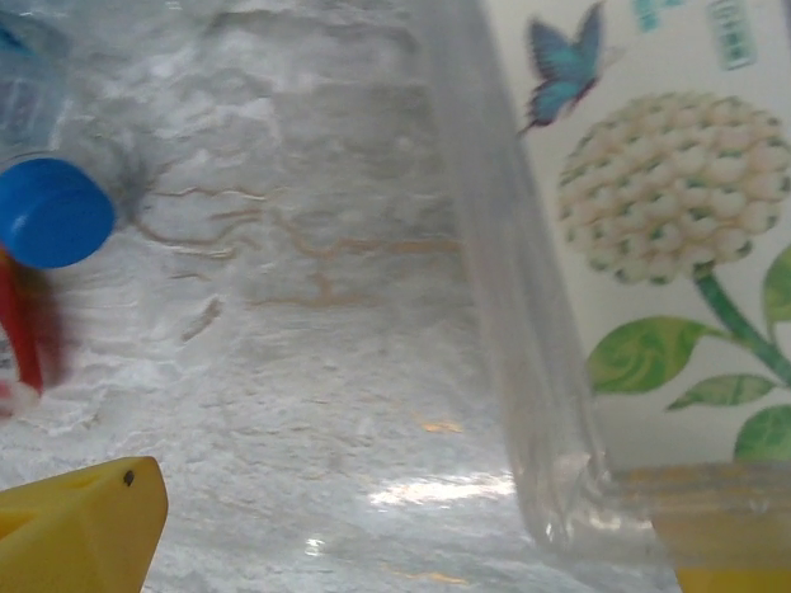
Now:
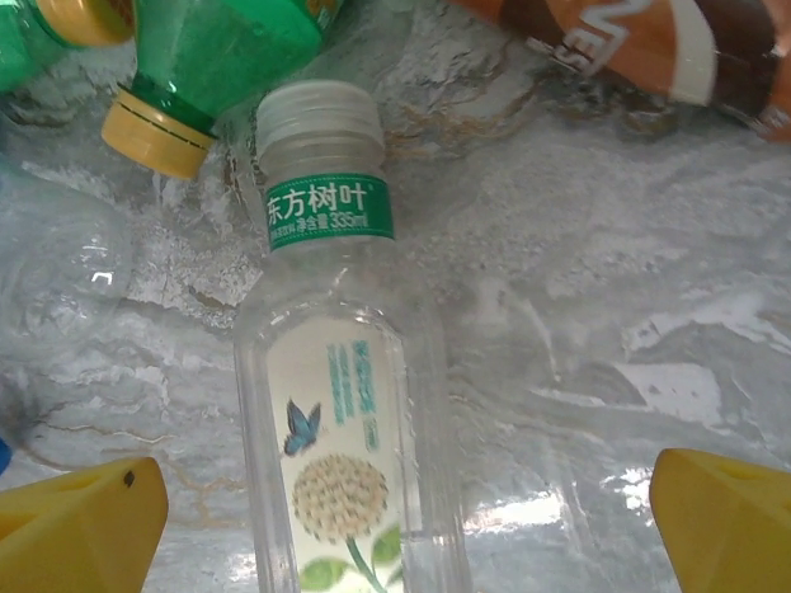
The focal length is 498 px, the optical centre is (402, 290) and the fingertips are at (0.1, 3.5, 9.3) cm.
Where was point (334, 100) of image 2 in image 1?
out of view
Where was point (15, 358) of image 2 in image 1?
[122, 116]
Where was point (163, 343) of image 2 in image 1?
[273, 63]
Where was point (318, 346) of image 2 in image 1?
out of view
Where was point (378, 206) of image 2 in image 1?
out of view
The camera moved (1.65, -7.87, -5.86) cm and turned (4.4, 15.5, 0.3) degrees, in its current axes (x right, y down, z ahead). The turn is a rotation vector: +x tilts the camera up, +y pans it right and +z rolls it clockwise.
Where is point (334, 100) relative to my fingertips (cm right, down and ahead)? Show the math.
Same point in image 1: out of view, so can't triangulate
Depth by eye ≈ 14.6 cm
Right of the camera = (x − centre x) × depth / focal length = (334 − 402) × 14.6 / 498 = -2.0 cm
Down from the camera = (y − centre y) × depth / focal length = (100 − 290) × 14.6 / 498 = -5.6 cm
Offset = (right, down, depth) − fingertips = (-2.0, -5.6, 14.6) − (0.1, 3.5, 9.3) = (-2.1, -9.1, 5.3) cm
Between the fingers? no
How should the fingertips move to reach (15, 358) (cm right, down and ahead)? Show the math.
Same point in image 1: (122, 116)
Lens distortion: small
Without the rotation = (122, 116) rotated by (-4.4, -15.5, -0.3) degrees = (-82, 126)
Parallax in y = 126 − 358 = -232 px
Pixels from centre = 126 − 290 = -164 px
Depth = (focal length × move down − pixels from centre × move ahead) / parallax = (498 × (-7.87) − (-164) × (-5.86)) / (-232) = (-3919.26 − 961.04) / (-232) = -4880.3 / (-232) = 21.0 cm
Right of the camera ≈ -16.6 cm
Down from the camera ≈ 2.9 cm
Offset = (right, down, depth) − fingertips = (-16.6, 2.9, 21.0) − (0.1, 3.5, 9.3) = (-16.7, -0.6, 11.7) cm
Between the fingers? no
